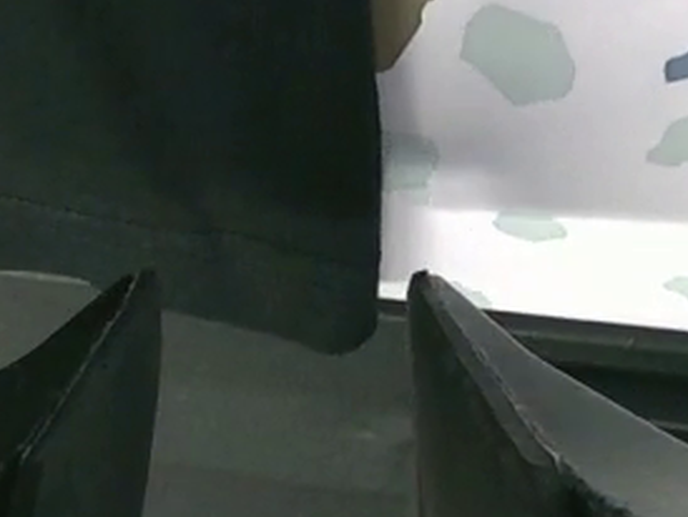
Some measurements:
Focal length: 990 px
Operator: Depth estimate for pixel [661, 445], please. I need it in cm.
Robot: Roughly 8.3 cm from the viewpoint.
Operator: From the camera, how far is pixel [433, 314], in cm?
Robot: About 12.2 cm from the camera.
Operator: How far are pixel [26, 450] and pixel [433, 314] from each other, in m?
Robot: roughly 0.057 m
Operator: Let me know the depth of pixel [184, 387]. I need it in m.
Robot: It's roughly 0.217 m from the lens.
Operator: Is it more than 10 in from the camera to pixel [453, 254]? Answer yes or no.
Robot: No
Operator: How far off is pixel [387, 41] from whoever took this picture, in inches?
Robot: Looks like 5.5 in.
